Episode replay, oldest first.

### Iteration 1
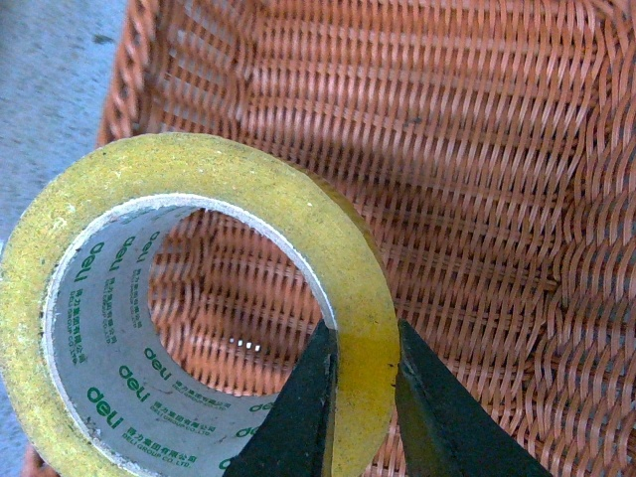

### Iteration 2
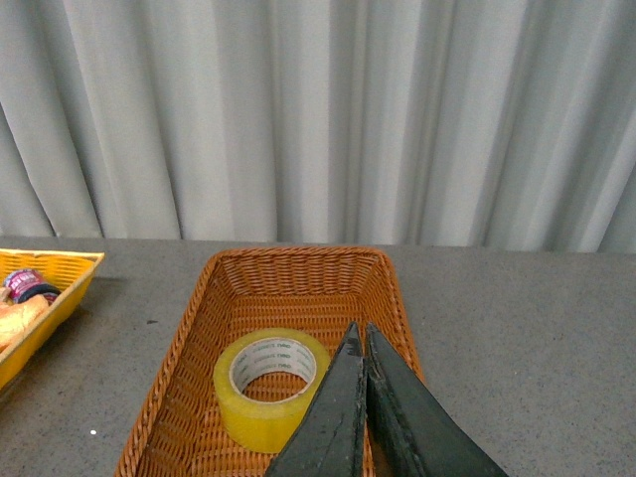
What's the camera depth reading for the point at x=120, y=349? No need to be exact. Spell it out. Forty-eight centimetres.
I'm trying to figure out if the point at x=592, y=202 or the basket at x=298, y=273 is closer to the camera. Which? The basket at x=298, y=273.
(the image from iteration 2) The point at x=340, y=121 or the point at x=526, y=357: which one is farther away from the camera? The point at x=340, y=121.
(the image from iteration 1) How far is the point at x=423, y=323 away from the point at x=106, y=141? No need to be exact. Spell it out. Sixteen centimetres.
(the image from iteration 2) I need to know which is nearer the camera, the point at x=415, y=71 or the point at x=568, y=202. The point at x=415, y=71.
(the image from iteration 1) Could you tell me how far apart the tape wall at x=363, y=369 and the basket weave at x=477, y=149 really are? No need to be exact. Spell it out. Fourteen centimetres.
